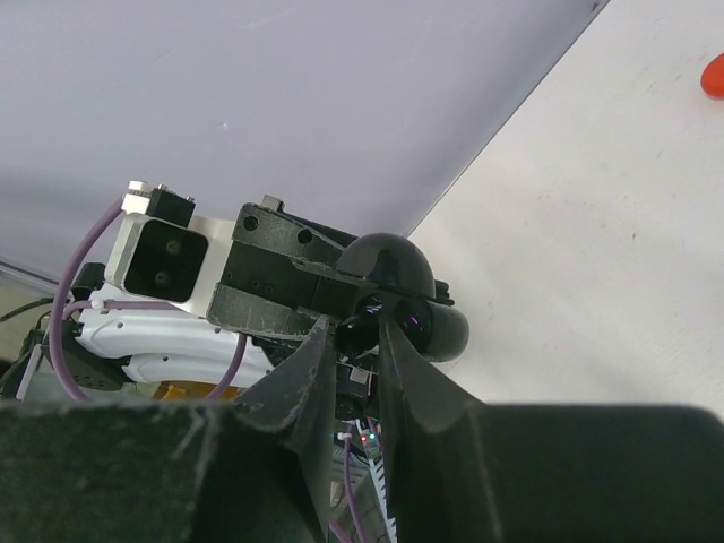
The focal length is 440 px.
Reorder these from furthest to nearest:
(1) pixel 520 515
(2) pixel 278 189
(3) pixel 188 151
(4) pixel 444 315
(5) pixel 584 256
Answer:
(2) pixel 278 189, (3) pixel 188 151, (5) pixel 584 256, (4) pixel 444 315, (1) pixel 520 515

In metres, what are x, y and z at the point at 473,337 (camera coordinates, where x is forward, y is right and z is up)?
(0.514, 0.128, -0.074)

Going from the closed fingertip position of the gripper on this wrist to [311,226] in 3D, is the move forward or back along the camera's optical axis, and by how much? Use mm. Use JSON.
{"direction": "forward", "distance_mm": 89}

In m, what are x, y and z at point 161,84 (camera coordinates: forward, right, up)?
(0.573, -0.266, 0.250)

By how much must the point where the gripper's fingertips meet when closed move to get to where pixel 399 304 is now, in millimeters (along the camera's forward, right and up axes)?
(0, 14, 7)

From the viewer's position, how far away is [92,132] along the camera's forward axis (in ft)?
1.913

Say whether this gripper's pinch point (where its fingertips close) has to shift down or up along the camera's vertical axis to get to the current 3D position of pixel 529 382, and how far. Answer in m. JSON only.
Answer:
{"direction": "down", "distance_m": 0.090}

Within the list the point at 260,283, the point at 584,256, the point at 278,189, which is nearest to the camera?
the point at 260,283

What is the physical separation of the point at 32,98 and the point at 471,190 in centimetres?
58.4

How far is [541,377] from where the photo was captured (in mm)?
429

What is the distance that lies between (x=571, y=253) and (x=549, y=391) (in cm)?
14.7

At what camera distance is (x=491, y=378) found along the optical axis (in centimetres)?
47.1

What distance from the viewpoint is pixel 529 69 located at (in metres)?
0.698

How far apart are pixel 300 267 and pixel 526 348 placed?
0.319 m

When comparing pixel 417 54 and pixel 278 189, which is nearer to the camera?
pixel 417 54

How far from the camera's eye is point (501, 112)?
2.382 ft

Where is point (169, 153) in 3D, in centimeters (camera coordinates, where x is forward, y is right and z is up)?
(62.3, -27.7, 17.3)

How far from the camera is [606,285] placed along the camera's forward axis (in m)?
0.418

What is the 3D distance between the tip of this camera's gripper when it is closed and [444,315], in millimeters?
29

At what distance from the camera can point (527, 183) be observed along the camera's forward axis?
55.4 centimetres

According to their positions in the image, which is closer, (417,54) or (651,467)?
(651,467)

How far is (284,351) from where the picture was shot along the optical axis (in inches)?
14.84

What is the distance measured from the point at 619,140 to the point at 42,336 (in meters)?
0.854

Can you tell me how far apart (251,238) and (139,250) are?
5.7 centimetres

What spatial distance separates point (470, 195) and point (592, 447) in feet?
2.053

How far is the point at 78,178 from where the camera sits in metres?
0.610
